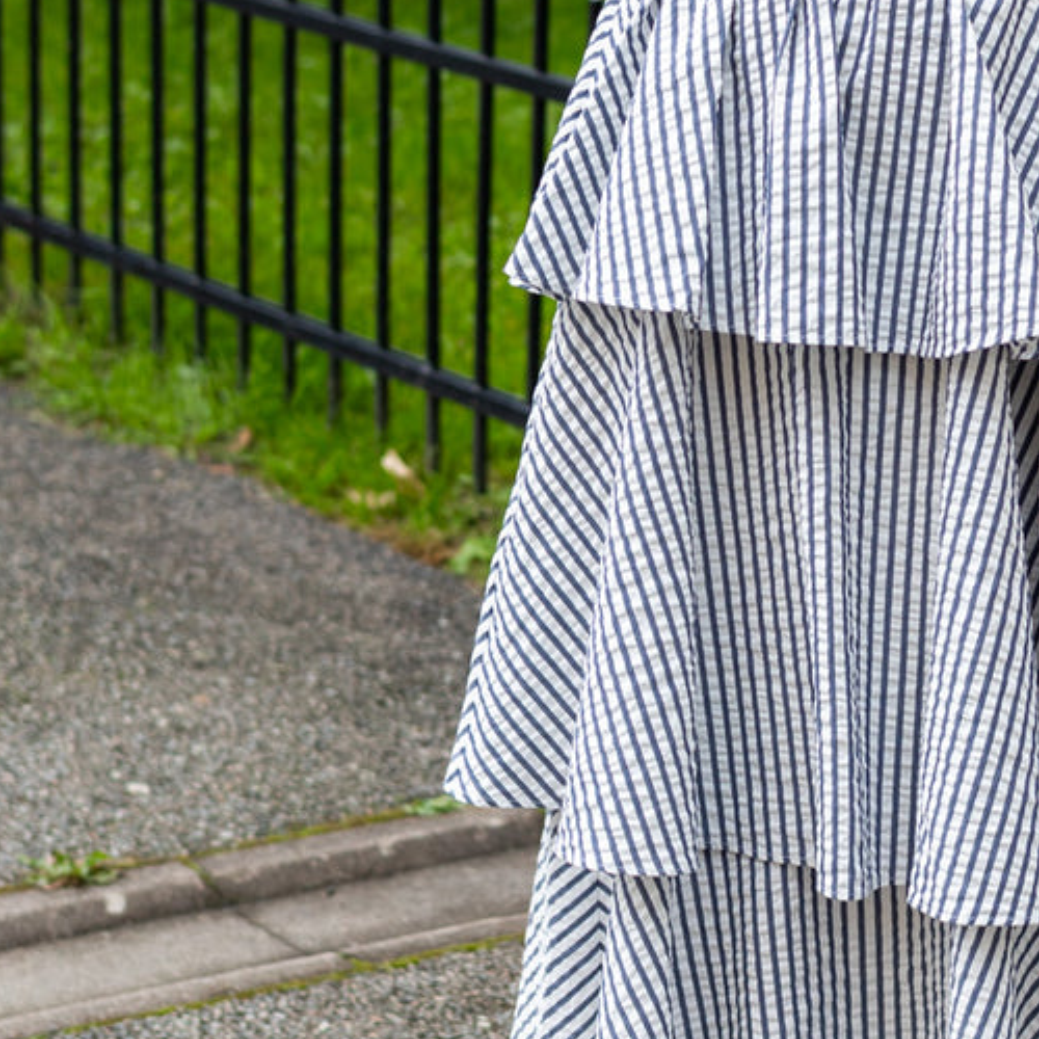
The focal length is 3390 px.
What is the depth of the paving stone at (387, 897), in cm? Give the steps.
Endpoints: (253, 923), (534, 865)
True size ~ 32.3 cm
Apparent size = sqrt((534 - 253)**2 + (923 - 865)**2) = 287 px
Depth = focal length * true size / apparent size = 3390 * 32.3 / 287 = 381.5 cm
